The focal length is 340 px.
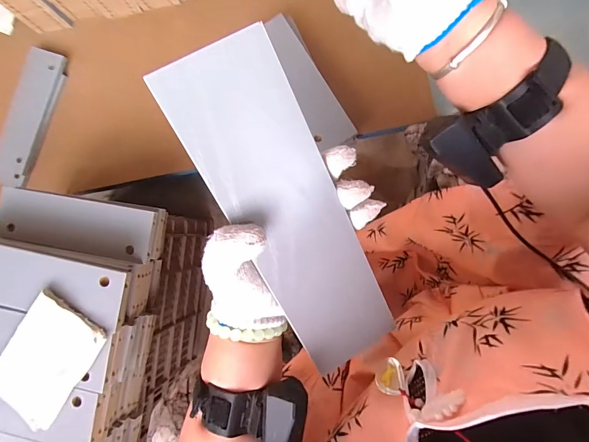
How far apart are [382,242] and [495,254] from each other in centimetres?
13.2

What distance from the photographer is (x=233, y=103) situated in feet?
0.723

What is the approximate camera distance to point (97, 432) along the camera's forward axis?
467 mm

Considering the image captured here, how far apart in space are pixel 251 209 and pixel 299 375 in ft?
0.736

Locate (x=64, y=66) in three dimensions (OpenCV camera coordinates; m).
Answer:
(-0.497, -0.333, 0.732)

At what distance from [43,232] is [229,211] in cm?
50.9

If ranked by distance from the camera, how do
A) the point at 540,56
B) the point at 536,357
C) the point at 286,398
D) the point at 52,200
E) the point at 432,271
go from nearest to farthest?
the point at 536,357 → the point at 540,56 → the point at 286,398 → the point at 432,271 → the point at 52,200

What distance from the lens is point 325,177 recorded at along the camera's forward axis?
9.92 inches

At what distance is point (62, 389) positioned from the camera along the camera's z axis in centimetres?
45.2

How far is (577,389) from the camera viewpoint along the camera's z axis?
16.3 cm

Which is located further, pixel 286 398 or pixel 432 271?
pixel 432 271

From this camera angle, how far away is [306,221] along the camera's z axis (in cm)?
25.7

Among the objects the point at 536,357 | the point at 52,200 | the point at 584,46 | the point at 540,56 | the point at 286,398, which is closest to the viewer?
the point at 536,357

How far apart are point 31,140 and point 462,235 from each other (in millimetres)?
865

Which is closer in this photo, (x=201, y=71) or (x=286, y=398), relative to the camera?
(x=201, y=71)

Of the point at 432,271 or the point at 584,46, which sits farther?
the point at 584,46

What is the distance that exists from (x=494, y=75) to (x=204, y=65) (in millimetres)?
194

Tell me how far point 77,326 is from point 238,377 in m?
0.301

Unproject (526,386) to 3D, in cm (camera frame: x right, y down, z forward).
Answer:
(11.9, 8.5, 17.4)

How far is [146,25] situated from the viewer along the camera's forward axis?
0.739 m

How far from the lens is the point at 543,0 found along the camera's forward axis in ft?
2.630

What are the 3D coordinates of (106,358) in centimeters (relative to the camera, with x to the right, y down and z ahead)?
(-25.3, 18.4, 45.4)

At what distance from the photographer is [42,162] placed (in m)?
0.744
